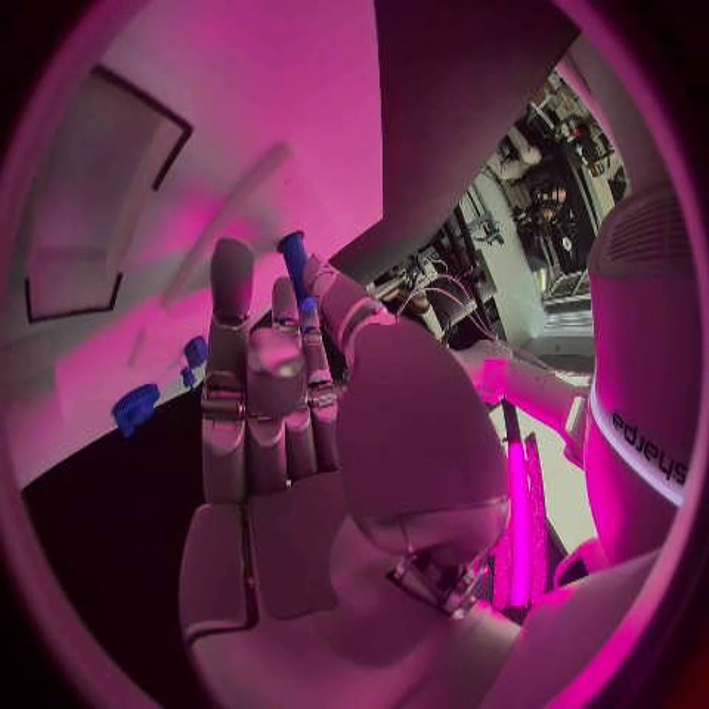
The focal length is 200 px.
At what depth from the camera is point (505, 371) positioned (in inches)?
15.08

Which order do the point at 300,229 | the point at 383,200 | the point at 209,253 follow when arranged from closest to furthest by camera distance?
the point at 209,253 < the point at 300,229 < the point at 383,200

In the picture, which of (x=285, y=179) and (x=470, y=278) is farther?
(x=470, y=278)

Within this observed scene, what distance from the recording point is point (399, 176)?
0.477 feet

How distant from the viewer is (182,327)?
122 millimetres

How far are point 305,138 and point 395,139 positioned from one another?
70 mm

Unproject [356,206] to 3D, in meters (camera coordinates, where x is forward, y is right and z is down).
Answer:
(0.152, 0.005, -0.102)

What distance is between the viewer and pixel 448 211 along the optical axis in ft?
1.17

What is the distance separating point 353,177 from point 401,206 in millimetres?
122

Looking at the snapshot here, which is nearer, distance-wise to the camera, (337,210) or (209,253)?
(209,253)

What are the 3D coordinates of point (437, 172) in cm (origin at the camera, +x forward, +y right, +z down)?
(16.9, 9.5, -15.9)

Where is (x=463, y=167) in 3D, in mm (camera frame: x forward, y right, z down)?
(183, 142, -188)

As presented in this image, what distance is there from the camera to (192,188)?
50mm

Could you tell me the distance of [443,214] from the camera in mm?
360

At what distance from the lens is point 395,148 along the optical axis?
107 mm

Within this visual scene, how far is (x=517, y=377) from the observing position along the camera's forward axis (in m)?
0.36

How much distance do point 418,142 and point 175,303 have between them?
19.2 cm

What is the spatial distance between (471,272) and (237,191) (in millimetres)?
646

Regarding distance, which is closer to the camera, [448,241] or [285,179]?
[285,179]

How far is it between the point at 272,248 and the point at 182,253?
0.07m

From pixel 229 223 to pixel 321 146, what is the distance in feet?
0.18

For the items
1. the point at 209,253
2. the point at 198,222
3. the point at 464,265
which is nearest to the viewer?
the point at 198,222

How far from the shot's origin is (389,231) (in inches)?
10.75
